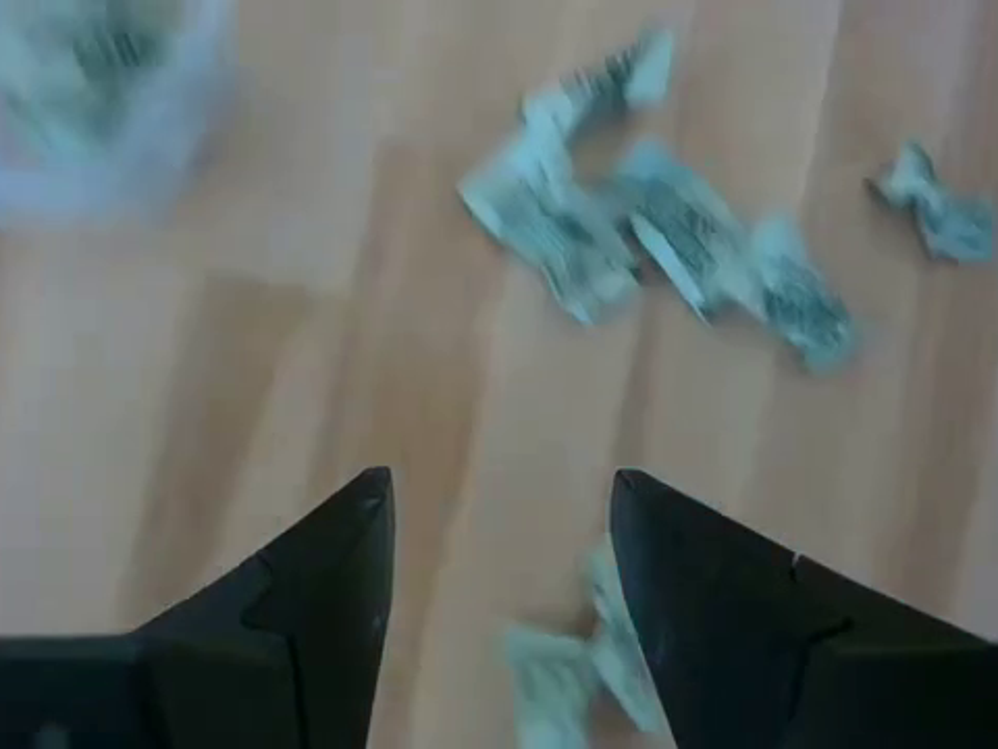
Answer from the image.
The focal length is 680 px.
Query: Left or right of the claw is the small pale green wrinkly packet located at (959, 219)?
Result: right
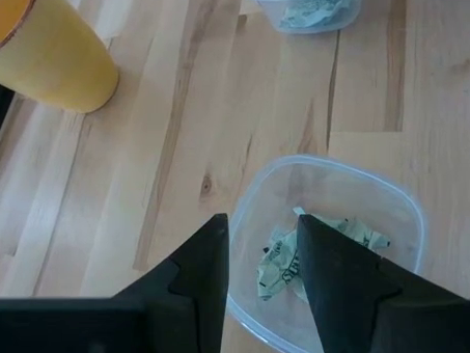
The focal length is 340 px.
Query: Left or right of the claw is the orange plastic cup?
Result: left
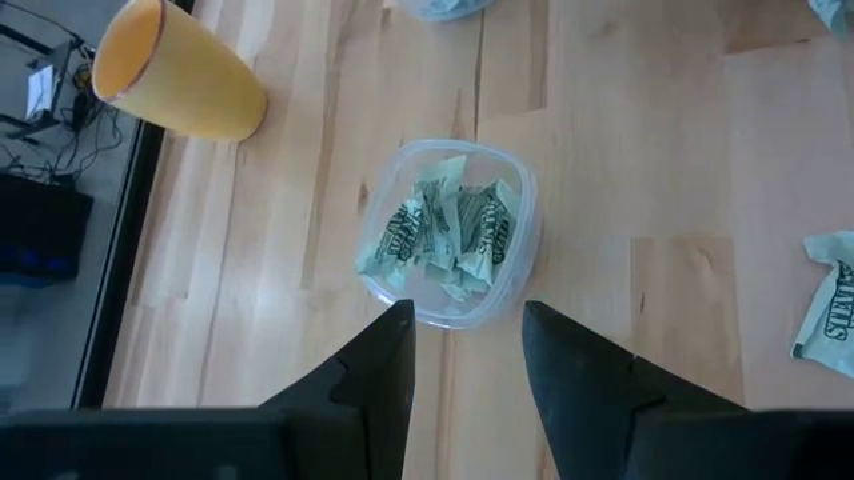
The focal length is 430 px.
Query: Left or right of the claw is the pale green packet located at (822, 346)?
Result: right
